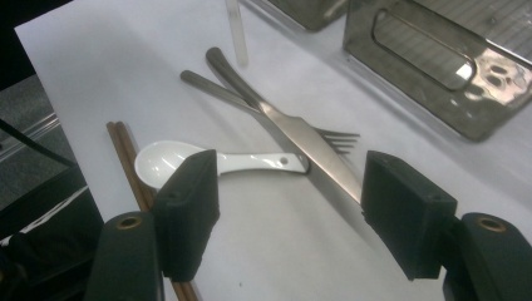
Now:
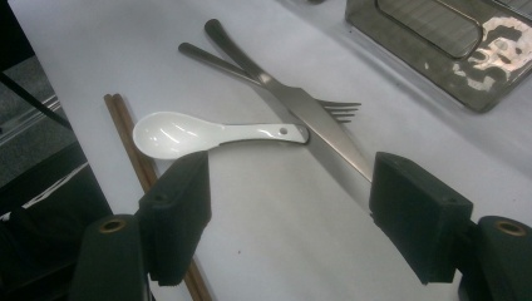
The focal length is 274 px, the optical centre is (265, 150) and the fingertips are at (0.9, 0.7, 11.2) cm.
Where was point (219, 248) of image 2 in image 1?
[220, 280]
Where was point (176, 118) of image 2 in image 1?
[178, 147]
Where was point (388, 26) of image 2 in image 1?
[383, 56]
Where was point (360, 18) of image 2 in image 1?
[357, 47]
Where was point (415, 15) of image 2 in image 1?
[409, 46]
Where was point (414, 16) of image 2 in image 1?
[408, 47]
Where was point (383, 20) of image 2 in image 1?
[378, 50]
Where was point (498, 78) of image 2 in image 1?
[493, 108]
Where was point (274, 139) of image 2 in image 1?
[275, 169]
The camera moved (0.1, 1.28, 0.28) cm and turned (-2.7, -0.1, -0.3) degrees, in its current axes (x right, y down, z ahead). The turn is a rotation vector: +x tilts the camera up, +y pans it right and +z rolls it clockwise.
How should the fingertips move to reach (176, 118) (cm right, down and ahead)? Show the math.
Same point in image 1: (178, 147)
Lens distortion: small
Without the rotation = (178, 147) rotated by (2.7, 0.1, 0.3) degrees = (178, 134)
Shift in y = 134 - 118 = 16 px
Pixels from centre = 134 - 150 = -16 px
Depth = (focal length · move down - pixels from centre · move ahead) / shift = (274 · 1.28 - (-16) · 0.28) / 16 = (350.72 - (-4.48)) / 16 = 355.2 / 16 = 22.2 cm
Right of the camera = (x - centre x) · depth / focal length = (176 - 265) · 22.2 / 274 = -7.2 cm
Down from the camera = (y - centre y) · depth / focal length = (118 - 150) · 22.2 / 274 = -2.6 cm
Offset = (right, down, depth) - fingertips = (-7.2, -2.6, 22.2) - (0.9, 0.7, 11.2) = (-8.1, -3.3, 11.0) cm
If I closed now, would that point be between the fingertips? no
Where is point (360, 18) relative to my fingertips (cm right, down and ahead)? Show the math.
Same point in image 1: (357, 47)
Lens distortion: small, but the parallax is too slight for a reliable depth
Depth ≈ 24.4 cm
Right of the camera ≈ 8.5 cm
Down from the camera ≈ -11.9 cm
Offset = (right, down, depth) - fingertips = (8.5, -11.9, 24.4) - (0.9, 0.7, 11.2) = (7.6, -12.6, 13.2) cm
If I closed now, would that point be between the fingertips? no
